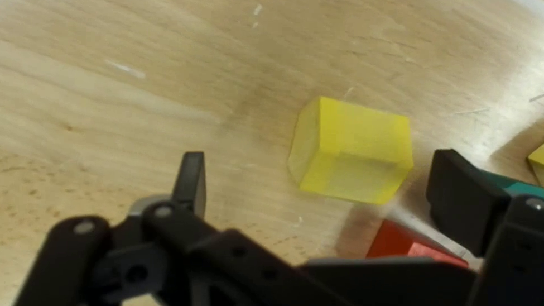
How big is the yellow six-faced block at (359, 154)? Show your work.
Real span ≈ 5.1 cm
Edges: (293, 139), (412, 166)
Span in pixels = sqrt((412 - 293)^2 + (166 - 139)^2) = 122 px
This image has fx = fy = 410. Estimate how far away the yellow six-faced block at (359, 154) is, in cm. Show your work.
Depth = focal length * real span / span in pixels = 410 * 5.1 / 122 = 17.1 cm
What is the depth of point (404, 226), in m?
0.211
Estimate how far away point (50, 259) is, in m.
0.092
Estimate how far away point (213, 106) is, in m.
0.187
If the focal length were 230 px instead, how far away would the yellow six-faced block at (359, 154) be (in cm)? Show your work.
Depth = focal length * real span / span in pixels = 230 * 5.1 / 122 = 9.6 cm
